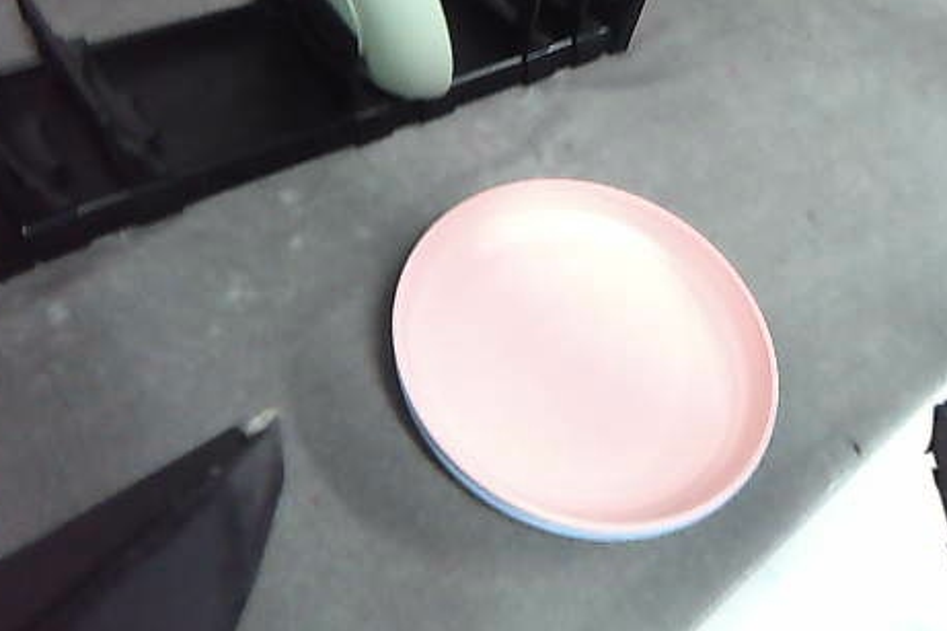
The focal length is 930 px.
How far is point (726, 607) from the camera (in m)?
0.441
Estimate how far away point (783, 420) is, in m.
0.509
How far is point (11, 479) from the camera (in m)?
0.388
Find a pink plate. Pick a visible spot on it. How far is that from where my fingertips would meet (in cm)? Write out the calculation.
Where the fingertips would meet: pixel (617, 434), depth ~ 12.3 cm
Pink plate: pixel (586, 358), depth ~ 48.7 cm
Forward = object depth - fingertip depth = 48.7 - 12.3 = 36.4 cm
Right of the fingertips ~ -1.3 cm
Down from the fingertips ~ 4.8 cm
Distance = sqrt(forward**2 + right**2 + down**2) = sqrt(36.4**2 + (-1.3)**2 + 4.8**2) = 36.7 cm
